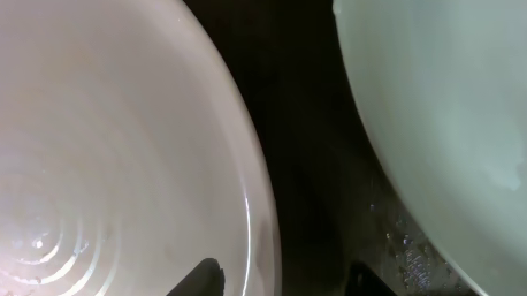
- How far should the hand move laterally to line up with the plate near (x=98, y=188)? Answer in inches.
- About 2.3 inches to the left.
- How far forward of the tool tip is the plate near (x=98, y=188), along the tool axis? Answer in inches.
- 1.2 inches.
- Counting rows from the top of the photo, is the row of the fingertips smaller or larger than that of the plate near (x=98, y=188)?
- The row number is larger for the fingertips.
